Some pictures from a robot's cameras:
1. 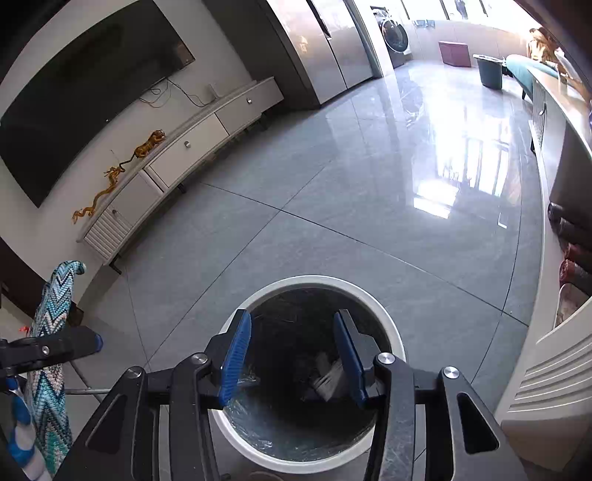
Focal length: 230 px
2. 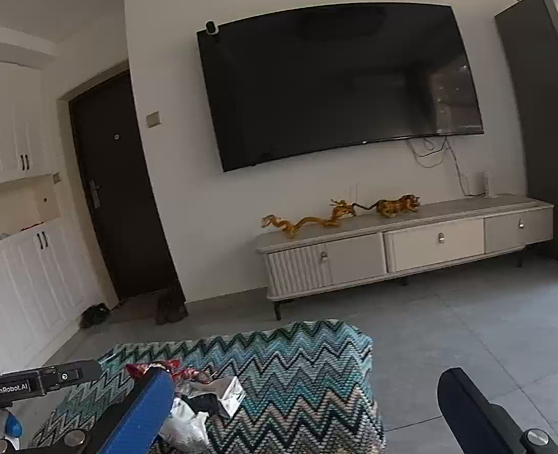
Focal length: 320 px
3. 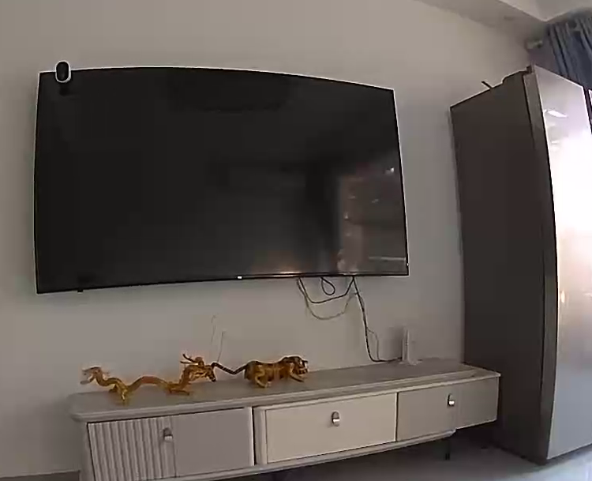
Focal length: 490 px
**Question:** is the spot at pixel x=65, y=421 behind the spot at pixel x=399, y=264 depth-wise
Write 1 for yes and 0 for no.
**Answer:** 0

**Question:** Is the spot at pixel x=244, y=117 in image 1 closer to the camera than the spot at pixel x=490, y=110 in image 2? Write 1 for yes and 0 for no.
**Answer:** 1

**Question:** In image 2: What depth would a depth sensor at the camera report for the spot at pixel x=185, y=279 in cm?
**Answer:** 194.9 centimetres.

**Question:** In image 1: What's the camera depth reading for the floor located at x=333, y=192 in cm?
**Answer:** 80.5 centimetres.

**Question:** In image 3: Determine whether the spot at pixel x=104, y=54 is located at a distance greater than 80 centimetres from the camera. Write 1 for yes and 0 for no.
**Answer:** 1

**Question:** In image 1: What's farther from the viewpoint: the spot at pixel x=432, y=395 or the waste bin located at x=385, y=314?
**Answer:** The waste bin located at x=385, y=314.

